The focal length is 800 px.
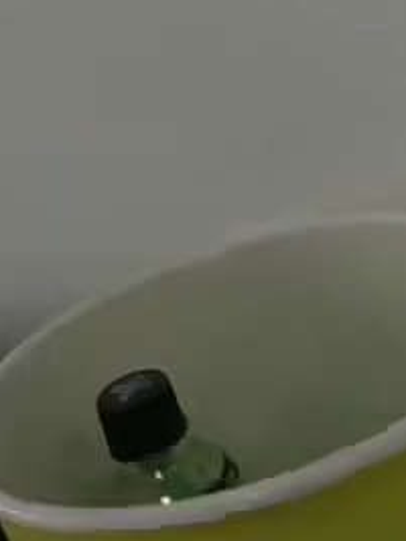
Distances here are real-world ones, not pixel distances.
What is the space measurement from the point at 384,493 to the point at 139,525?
6.1 cm

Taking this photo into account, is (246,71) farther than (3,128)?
No

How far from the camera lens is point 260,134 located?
0.355 metres

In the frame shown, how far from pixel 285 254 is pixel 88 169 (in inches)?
3.97

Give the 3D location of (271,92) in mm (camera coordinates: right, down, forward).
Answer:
(30, -79, 346)

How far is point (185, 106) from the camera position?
1.164 feet

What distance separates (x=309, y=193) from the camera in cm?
36.2

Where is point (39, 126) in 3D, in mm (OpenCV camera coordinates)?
(-78, -69, 373)

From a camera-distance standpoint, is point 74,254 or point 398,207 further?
point 74,254

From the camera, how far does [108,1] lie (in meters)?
0.346

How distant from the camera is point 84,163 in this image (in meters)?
0.374

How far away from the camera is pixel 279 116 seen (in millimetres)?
350

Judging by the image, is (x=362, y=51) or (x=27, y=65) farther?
(x=27, y=65)

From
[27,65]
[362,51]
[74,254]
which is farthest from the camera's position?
[74,254]

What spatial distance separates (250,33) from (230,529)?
0.212 meters

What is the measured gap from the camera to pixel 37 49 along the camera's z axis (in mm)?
361

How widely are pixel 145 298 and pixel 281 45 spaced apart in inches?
4.96

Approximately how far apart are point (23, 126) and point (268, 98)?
11.9 cm

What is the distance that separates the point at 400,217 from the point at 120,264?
0.457ft

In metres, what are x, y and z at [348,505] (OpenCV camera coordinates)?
(0.035, 0.056, 0.208)

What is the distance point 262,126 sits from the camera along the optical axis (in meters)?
0.353

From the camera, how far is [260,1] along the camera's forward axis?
13.07 inches

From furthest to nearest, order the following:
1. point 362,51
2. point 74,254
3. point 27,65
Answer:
point 74,254 > point 27,65 > point 362,51
